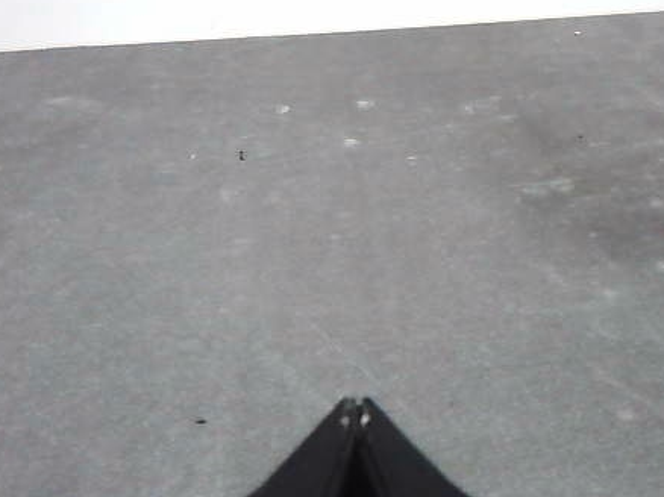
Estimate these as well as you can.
Which one is deeper in the image, the point at (513, 34) or the point at (52, 394)? Use a full sentence.
=> Between the point at (52, 394) and the point at (513, 34), the one lying at greater depth is the point at (513, 34).
If you stretched a string from the point at (9, 17) straight to the point at (106, 309), how long would it be? Use a full sentence.
=> A straight line from the point at (9, 17) to the point at (106, 309) would be 47.6 cm long.
Now find how far the point at (52, 394) is from the point at (513, 34). Use a full sentence.
=> The 3D distance between the point at (513, 34) and the point at (52, 394) comes to 54.3 cm.
What's the depth to the point at (414, 191)? Use a full sentence.
=> The point at (414, 191) lies at roughly 42.1 cm from the camera.
camera to the point at (102, 32) distance pls
Use a full sentence.
=> The depth of the point at (102, 32) is 70.0 cm.
